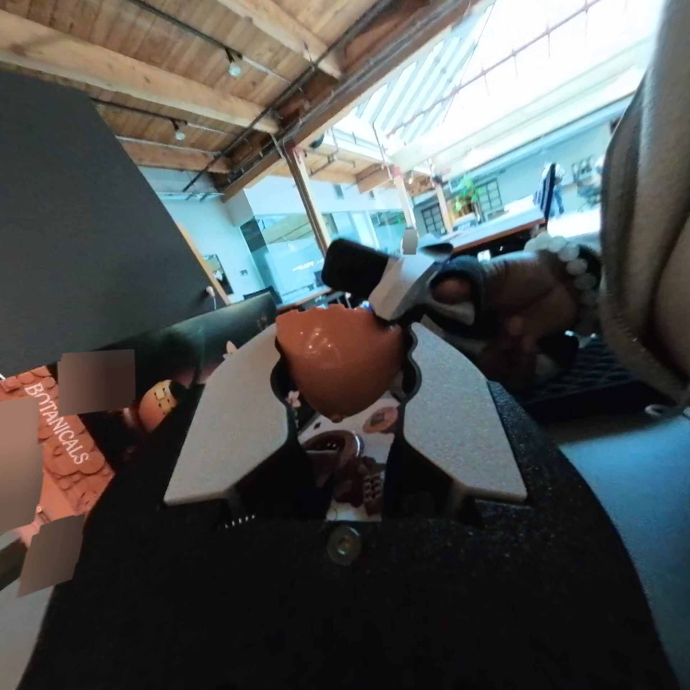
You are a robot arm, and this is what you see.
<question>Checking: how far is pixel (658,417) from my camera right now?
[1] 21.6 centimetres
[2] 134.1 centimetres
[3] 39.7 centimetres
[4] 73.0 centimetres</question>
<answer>1</answer>
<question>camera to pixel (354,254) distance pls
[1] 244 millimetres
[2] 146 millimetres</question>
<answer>1</answer>
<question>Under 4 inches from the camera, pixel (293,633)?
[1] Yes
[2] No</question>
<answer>1</answer>
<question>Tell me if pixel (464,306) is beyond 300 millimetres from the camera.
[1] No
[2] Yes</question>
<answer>1</answer>
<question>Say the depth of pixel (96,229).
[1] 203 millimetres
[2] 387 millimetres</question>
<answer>2</answer>
